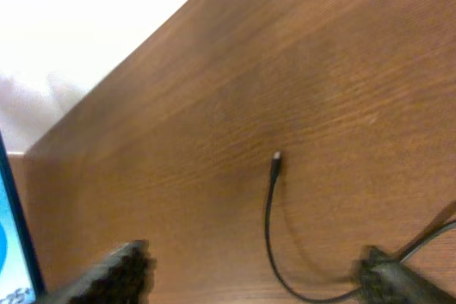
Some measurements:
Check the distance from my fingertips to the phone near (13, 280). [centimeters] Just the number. 17.2
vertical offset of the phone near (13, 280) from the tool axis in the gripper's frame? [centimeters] 7.0 down
